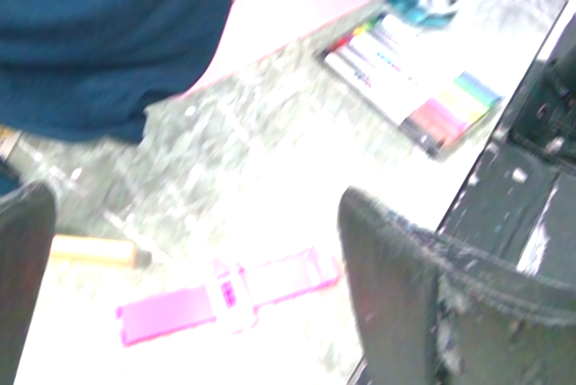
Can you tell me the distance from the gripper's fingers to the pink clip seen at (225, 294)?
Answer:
0.224 m
